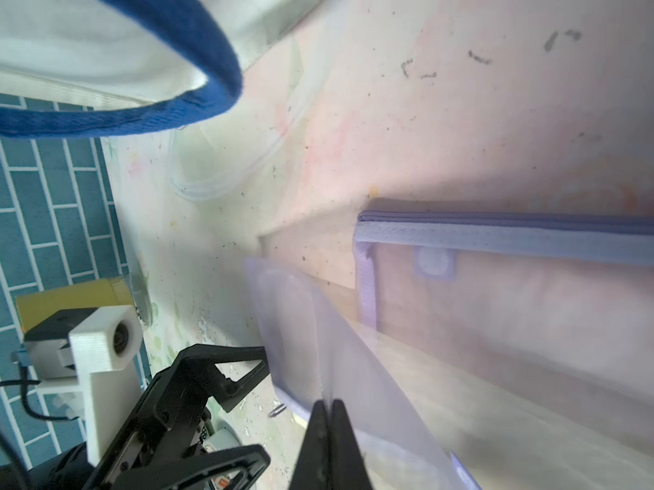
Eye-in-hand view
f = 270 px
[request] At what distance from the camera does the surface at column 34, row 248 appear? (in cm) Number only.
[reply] 48.5
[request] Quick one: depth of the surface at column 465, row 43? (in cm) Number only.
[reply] 11.3
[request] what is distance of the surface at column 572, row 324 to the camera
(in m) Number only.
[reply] 0.106
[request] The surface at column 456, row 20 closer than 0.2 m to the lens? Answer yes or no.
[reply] Yes.
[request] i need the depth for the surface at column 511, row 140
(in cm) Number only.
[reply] 10.8
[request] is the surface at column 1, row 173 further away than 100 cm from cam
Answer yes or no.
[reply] No.
